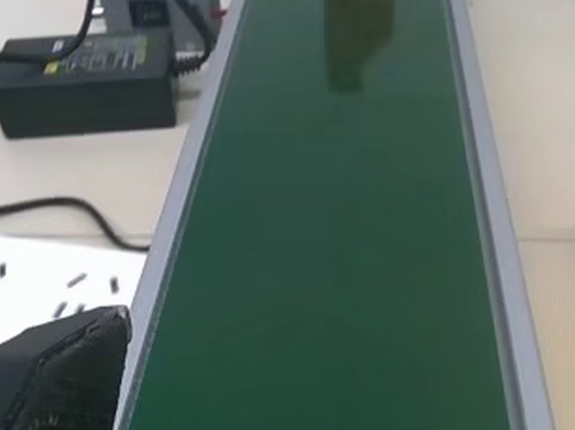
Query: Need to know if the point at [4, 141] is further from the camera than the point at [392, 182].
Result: yes
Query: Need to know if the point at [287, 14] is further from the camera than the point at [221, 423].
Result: yes
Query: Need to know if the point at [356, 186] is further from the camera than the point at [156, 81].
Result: no
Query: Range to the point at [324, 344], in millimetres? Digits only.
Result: 171
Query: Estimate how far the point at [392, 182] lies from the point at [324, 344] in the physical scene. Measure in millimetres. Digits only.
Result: 66
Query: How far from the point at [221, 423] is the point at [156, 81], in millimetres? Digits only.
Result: 257
